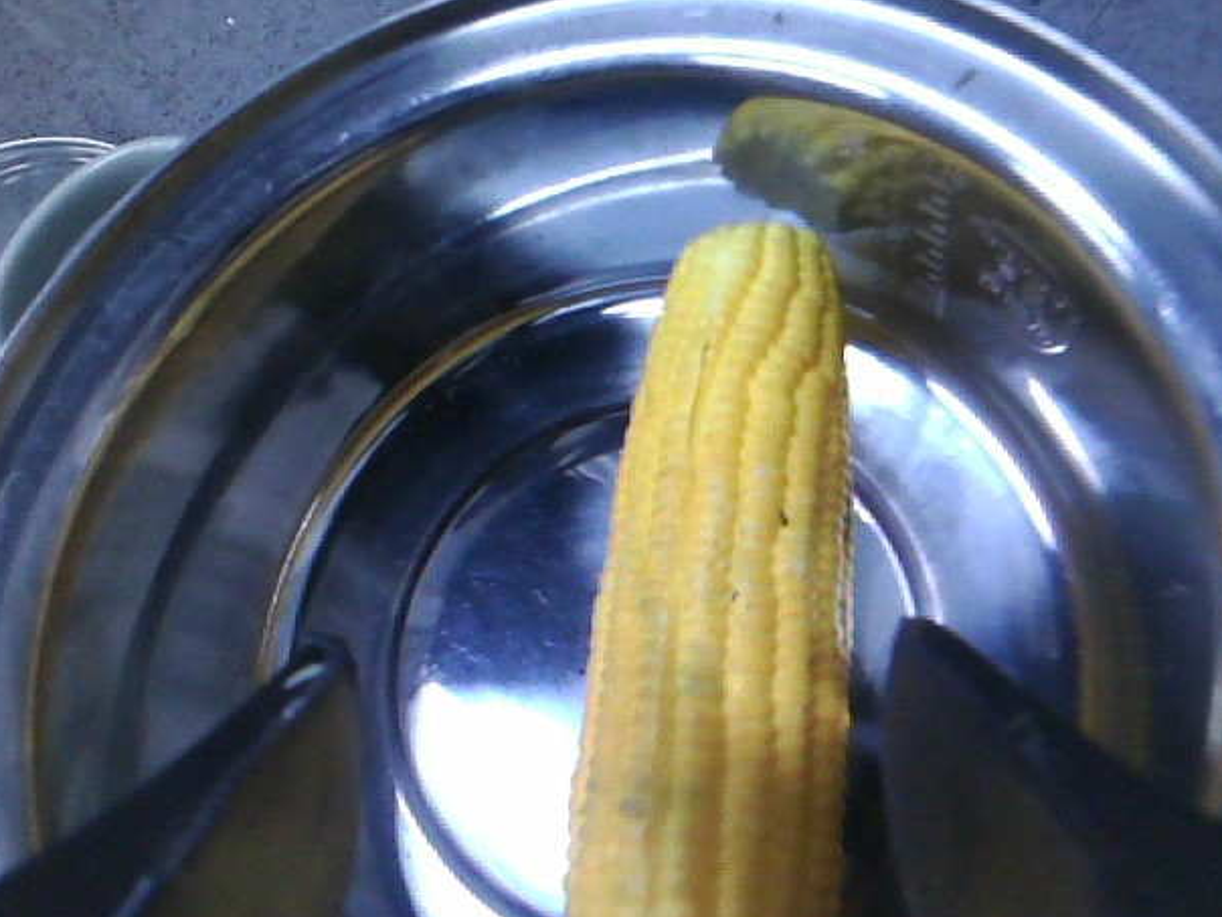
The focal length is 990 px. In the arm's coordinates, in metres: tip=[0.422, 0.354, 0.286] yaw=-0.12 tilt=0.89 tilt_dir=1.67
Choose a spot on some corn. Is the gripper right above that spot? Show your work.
Corn: pixel (709, 788)
Where the gripper would land: (679, 755)
Offset right in the image: about 0.004 m
Offset up in the image: about -0.005 m
Image right, in the arm's axes = (cos(yaw), sin(yaw)) = (cos(-0.12), sin(-0.12)) = (0.993, -0.120)
Image up, in the arm's axes = (-sin(yaw), cos(yaw)) = (0.120, 0.993)
Move = offset right * image right + offset up * image up = 0.004 * (0.993, -0.120) + (-0.005) * (0.120, 0.993) = (0.003, -0.005) m
Goal = tip + move = (0.422, 0.354) + (0.003, -0.005) = (0.425, 0.349) m
Distance to move = sqrt(0.003^2 + (-0.005)^2) = 0.006 m
Lined up (within 0.02 m)? 0.006 < 0.02, so yes
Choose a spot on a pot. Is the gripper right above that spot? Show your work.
Pot: pixel (316, 393)
Where the gripper would land: (679, 755)
Offset right in the image: about -0.084 m
Offset up in the image: about 0.091 m
Image right, in the arm's axes = (cos(yaw), sin(yaw)) = (cos(-0.12), sin(-0.12)) = (0.993, -0.120)
Image up, in the arm's axes = (-sin(yaw), cos(yaw)) = (0.120, 0.993)
Move = offset right * image right + offset up * image up = -0.084 * (0.993, -0.120) + 0.091 * (0.120, 0.993) = (-0.072, 0.100) m
Goal = tip + move = (0.422, 0.354) + (-0.072, 0.100) = (0.350, 0.454) m
Distance to move = sqrt((-0.072)^2 + 0.100^2) = 0.123 m
Lined up (within 0.02 m)? 0.123 >= 0.02, so no
